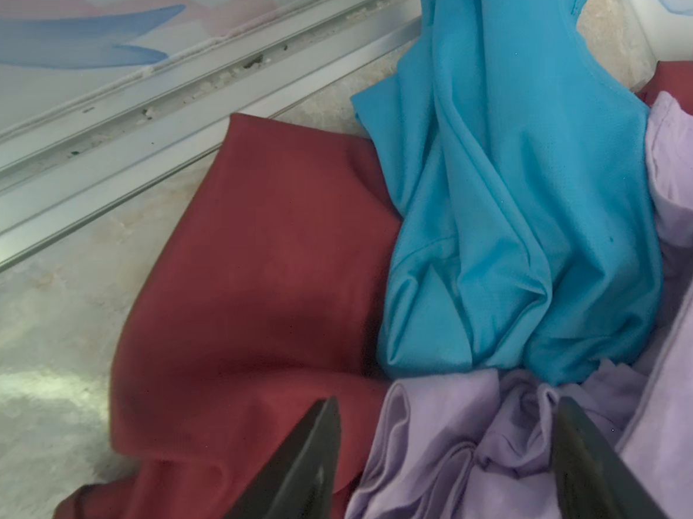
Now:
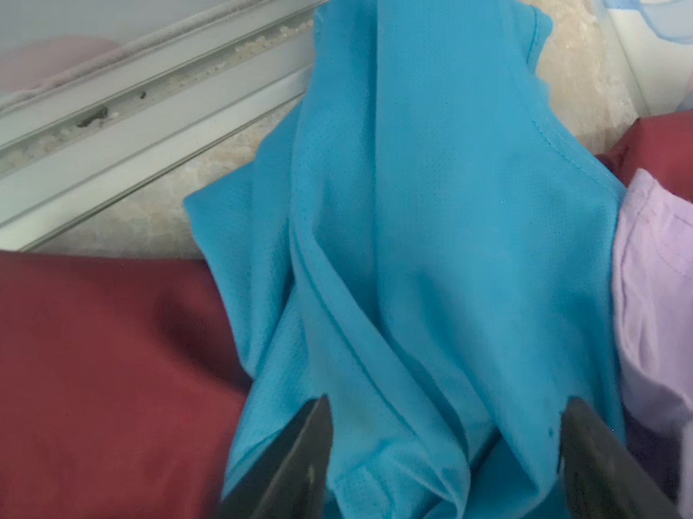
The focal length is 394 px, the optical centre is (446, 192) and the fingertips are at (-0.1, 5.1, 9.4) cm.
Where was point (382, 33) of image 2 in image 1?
out of view
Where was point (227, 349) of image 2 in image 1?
[385, 196]
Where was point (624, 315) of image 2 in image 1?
[657, 177]
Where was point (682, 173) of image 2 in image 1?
[692, 105]
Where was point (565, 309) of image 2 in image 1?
[613, 181]
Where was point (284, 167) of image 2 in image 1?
[425, 68]
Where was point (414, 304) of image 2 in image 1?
[518, 157]
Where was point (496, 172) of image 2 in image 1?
[563, 80]
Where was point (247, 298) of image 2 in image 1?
[402, 156]
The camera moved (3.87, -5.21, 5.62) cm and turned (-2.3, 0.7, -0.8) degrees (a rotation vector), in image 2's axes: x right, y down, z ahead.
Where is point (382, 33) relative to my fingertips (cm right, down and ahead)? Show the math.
Same point in image 1: out of view, so can't triangulate
Depth by eye: about 13.2 cm
Right of the camera: about -2.1 cm
Down from the camera: about -5.0 cm
From the fingertips = (right, down, depth) - fingertips = (-2.1, -5.0, 13.2) - (-0.1, 5.1, 9.4) = (-2.0, -10.1, 3.8) cm
Is that point where the fingertips would close? no
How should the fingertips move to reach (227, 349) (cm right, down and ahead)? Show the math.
Same point in image 1: (385, 196)
Lens distortion: small
With the camera's turn undone = (385, 196) rotated by (2.3, -0.7, 0.8) degrees = (380, 179)
Disparity in y = 179 - 349 = -170 px
Pixels from centre = 179 - 192 = -13 px
Depth = (focal length * move down - pixels from centre * move ahead) / disparity = (394 * (-5.21) - (-13) * 5.62) / (-170) = (-2052.74 - (-73.06)) / (-170) = -1979.68 / (-170) = 11.6 cm
Right of the camera: about -6.4 cm
Down from the camera: about 4.3 cm
From the fingertips = (right, down, depth) - fingertips = (-6.4, 4.3, 11.6) - (-0.1, 5.1, 9.4) = (-6.3, -0.8, 2.2) cm
Is that point where the fingertips would close? no
